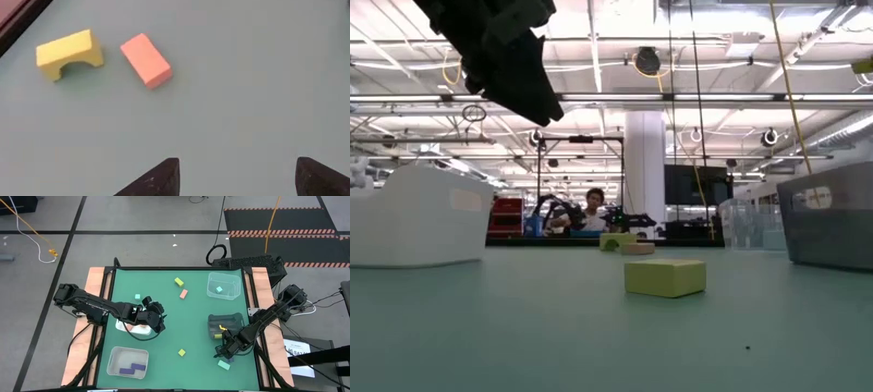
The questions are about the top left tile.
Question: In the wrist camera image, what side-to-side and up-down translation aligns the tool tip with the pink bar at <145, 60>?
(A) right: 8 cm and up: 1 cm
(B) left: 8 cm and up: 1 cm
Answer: B

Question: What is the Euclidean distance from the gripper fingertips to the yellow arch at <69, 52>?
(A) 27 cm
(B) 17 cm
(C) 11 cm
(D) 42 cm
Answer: A

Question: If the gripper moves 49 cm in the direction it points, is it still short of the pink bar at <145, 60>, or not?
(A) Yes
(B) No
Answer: B

